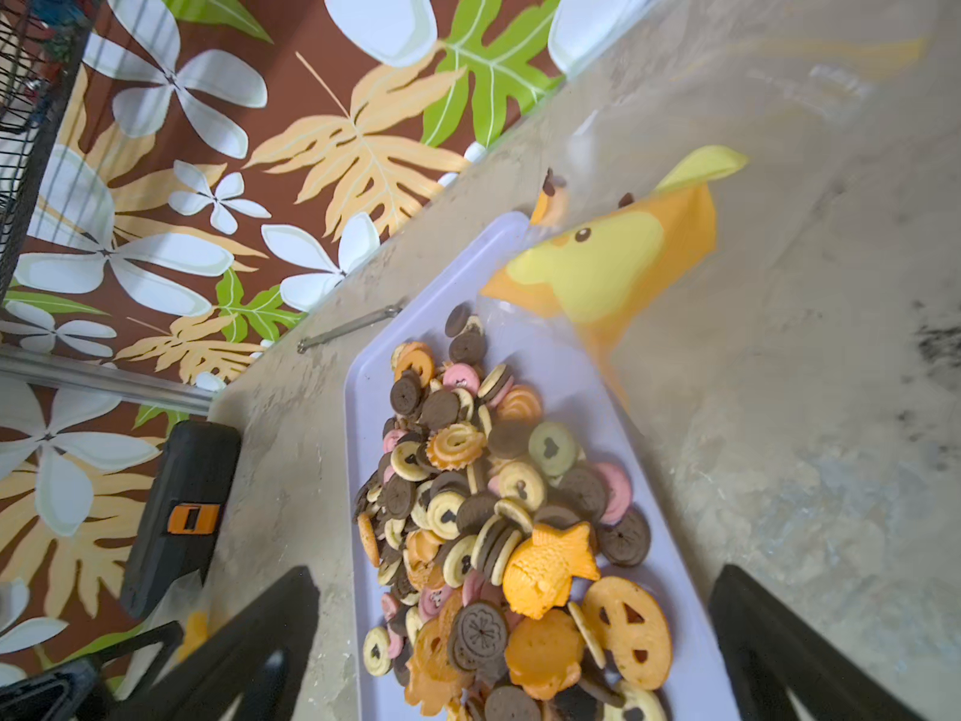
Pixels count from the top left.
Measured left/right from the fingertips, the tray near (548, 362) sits 2.4 cm right.
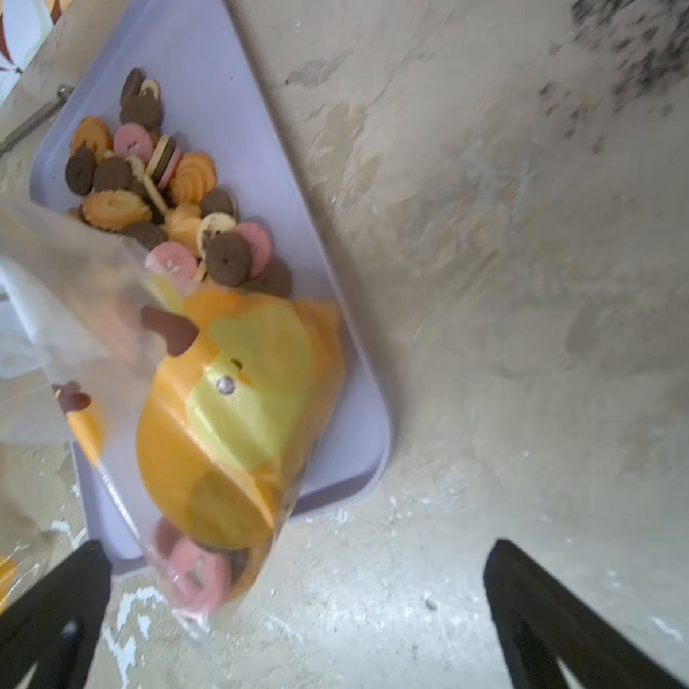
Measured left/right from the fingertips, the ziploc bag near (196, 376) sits 3.7 cm left.
